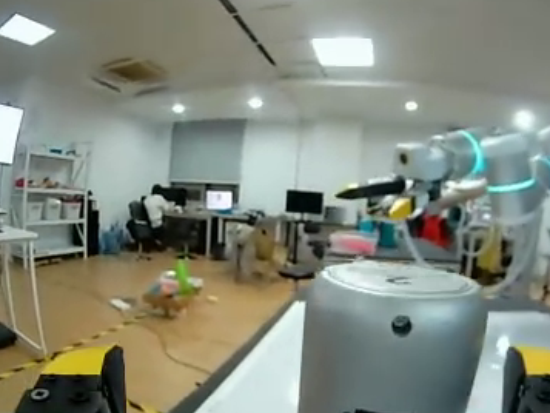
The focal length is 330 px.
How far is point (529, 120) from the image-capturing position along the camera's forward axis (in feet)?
12.22

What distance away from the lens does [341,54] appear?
3202mm

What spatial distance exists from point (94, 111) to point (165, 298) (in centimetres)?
365.0

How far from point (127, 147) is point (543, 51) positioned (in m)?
5.94

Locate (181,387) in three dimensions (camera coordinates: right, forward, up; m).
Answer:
(-0.528, 1.500, -0.950)

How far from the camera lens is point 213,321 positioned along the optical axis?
8.342 ft

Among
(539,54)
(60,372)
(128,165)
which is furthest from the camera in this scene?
(128,165)

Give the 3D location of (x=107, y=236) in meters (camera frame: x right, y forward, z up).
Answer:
(-2.749, 4.811, -0.473)

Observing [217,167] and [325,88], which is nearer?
[325,88]

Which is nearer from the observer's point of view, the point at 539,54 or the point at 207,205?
the point at 539,54

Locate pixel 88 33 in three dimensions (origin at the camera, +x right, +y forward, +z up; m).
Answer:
(-2.029, 2.680, 1.792)

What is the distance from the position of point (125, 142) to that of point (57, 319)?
3711mm

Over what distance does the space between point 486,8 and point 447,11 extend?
34.0 cm

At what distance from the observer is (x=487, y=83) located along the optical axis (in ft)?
10.28

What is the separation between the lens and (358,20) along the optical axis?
2531 mm

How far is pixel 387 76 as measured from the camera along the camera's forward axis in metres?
3.58

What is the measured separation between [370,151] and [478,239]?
7.457ft

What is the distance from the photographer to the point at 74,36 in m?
2.69

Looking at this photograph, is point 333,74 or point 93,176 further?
point 93,176

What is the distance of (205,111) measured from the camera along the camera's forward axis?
17.252ft

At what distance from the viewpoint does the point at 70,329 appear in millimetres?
1932

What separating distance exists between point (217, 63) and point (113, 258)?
3110 millimetres

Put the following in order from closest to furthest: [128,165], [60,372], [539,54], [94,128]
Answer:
[60,372] → [539,54] → [94,128] → [128,165]
